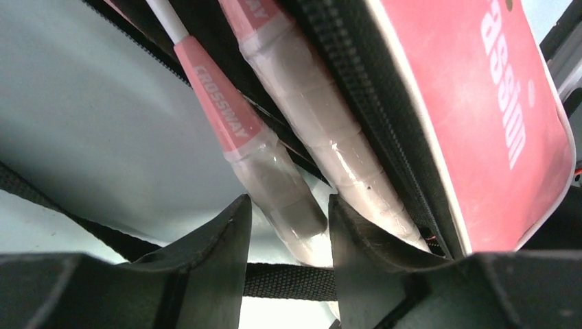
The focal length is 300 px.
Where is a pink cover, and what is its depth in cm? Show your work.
Location: (235, 121)
Edges: (193, 37), (246, 142)
Apparent size = √((246 − 193)² + (142 − 37)²) = 118 px
Actual size ≈ 4.3 cm
Distance from the camera = focal length × actual size ÷ apparent size = 300 × 4.3 ÷ 118 = 10.9 cm
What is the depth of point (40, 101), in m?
0.112
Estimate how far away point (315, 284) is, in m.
0.152
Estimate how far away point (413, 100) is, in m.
0.090
